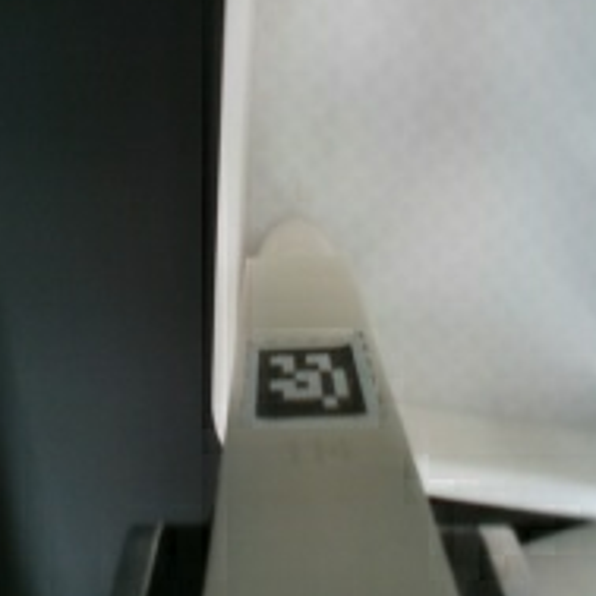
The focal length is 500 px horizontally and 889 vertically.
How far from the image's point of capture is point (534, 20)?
16.6 cm

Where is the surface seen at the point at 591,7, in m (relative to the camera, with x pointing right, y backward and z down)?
(0.095, -0.166, -0.053)

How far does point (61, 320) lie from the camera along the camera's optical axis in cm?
18.2

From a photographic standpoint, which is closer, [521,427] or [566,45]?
[566,45]

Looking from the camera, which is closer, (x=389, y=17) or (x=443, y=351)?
(x=389, y=17)

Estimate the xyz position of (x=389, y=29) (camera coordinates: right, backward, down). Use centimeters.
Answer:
(3.0, -16.6, -5.0)

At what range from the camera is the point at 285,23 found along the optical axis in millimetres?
166

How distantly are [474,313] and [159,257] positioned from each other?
0.115m

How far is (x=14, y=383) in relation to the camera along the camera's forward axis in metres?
0.186

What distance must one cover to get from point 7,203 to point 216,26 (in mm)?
83

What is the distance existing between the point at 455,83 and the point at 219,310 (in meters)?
0.090

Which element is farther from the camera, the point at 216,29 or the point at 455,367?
the point at 455,367

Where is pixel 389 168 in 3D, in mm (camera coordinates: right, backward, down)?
(32, -174, -25)

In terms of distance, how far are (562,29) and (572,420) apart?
81 millimetres

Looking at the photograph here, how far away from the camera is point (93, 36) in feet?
0.544

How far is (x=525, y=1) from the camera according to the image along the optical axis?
0.165m

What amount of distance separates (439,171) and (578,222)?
5.0 cm

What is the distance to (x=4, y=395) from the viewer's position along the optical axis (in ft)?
0.613

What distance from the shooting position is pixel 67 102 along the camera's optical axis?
0.556ft

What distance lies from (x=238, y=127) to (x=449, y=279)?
0.271 feet

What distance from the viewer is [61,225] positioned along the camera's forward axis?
17.6 centimetres
